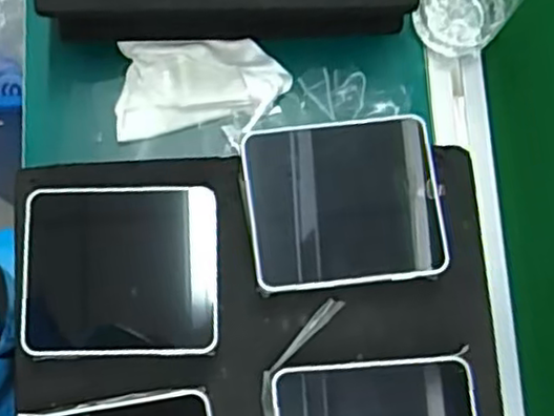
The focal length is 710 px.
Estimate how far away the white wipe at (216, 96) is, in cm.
51.3
